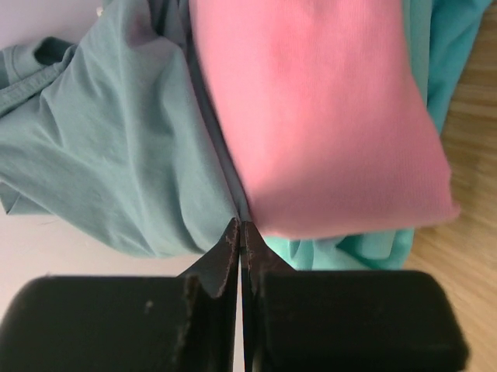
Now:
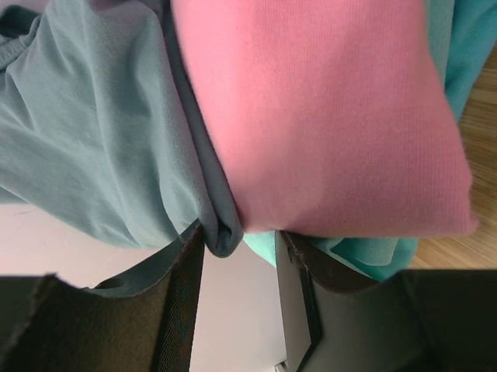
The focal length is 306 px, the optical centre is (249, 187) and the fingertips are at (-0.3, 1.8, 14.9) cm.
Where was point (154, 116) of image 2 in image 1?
[177, 136]
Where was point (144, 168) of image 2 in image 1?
[165, 182]
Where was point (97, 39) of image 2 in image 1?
[131, 71]
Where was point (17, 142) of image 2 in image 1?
[46, 157]
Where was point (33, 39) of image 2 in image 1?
[66, 67]
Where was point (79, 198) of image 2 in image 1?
[99, 209]
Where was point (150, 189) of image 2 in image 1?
[169, 200]
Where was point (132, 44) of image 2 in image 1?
[159, 75]
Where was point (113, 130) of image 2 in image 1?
[140, 147]
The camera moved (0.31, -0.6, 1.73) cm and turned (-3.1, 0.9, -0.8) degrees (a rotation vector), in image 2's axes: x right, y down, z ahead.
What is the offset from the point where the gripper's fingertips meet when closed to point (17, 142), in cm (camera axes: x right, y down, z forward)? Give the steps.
Same point in image 1: (46, 157)
Lens distortion: small
Corrected for the turn = (46, 157) rotated by (3.1, -0.9, 0.8) degrees = (38, 137)
Disparity in x = 38 - 17 = 21 px
Pixels from centre = 38 - 249 = -211 px
Depth = (focal length × move right - pixels from centre × move ahead) / disparity = (306 × 0.31 - (-211) × 1.73) / 21 = (94.86 - (-365.03)) / 21 = 459.89 / 21 = 21.9 cm
Right of the camera ≈ -16.8 cm
Down from the camera ≈ -3.3 cm
From the fingertips = (right, down, depth) - fingertips = (-16.8, -3.3, 21.9) - (-0.3, 1.8, 14.9) = (-16.5, -5.1, 7.0) cm
Is that point where the fingertips would close? no
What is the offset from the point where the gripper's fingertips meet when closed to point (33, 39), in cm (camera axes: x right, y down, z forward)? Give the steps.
Same point in image 1: (66, 67)
Lens distortion: small
Corrected for the turn = (66, 67) rotated by (3.1, -0.9, 0.8) degrees = (57, 43)
Disparity in x = 57 - 33 = 24 px
Pixels from centre = 57 - 249 = -192 px
Depth = (focal length × move right - pixels from centre × move ahead) / disparity = (306 × 0.31 - (-192) × 1.73) / 24 = (94.86 - (-332.16)) / 24 = 427.02 / 24 = 17.8 cm
Right of the camera ≈ -12.8 cm
Down from the camera ≈ -8.7 cm
From the fingertips = (right, down, depth) - fingertips = (-12.8, -8.7, 17.8) - (-0.3, 1.8, 14.9) = (-12.5, -10.5, 2.9) cm
Is that point where the fingertips would close? no
